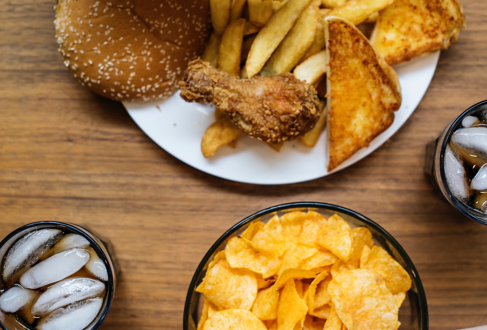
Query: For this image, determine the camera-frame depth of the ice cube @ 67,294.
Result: about 31.2 centimetres
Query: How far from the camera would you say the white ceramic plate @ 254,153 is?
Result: about 36.3 centimetres
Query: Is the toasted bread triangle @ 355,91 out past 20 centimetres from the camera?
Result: yes
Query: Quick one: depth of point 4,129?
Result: about 38.4 centimetres
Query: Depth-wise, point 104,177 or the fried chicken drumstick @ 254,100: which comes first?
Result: the fried chicken drumstick @ 254,100
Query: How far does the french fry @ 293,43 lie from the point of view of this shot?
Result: about 33.3 centimetres
